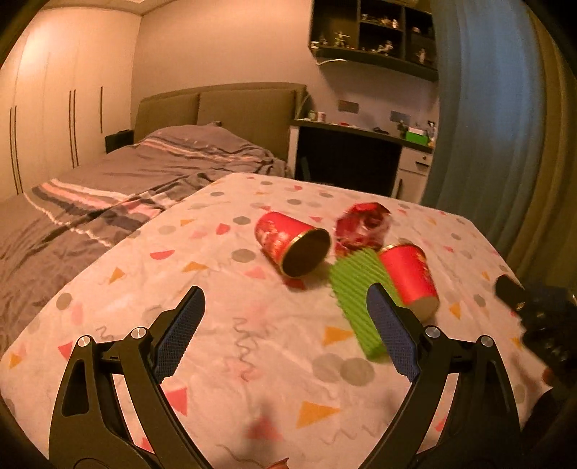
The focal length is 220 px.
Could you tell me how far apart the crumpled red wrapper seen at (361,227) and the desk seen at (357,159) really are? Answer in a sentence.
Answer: Measured in 3D, the distance from the crumpled red wrapper seen at (361,227) to the desk seen at (357,159) is 131.4 centimetres.
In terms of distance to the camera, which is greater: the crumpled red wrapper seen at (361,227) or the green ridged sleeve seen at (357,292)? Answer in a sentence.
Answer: For the crumpled red wrapper seen at (361,227) versus the green ridged sleeve seen at (357,292), the deeper object is the crumpled red wrapper.
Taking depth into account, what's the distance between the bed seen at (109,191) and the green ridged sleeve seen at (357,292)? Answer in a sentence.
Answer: The green ridged sleeve seen at (357,292) lies at a distance from the bed seen at (109,191) of about 106.8 centimetres.
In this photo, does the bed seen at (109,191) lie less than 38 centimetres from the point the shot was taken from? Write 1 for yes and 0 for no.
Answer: 0
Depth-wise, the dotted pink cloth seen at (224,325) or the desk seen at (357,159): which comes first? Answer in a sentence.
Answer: Looking at the dotted pink cloth seen at (224,325) and the desk seen at (357,159), the camera sits closer to the dotted pink cloth.
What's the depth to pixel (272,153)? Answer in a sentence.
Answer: From where the picture was taken, pixel (272,153) is about 154.7 centimetres away.
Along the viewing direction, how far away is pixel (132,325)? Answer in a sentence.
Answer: From where the picture was taken, pixel (132,325) is about 17.2 centimetres away.
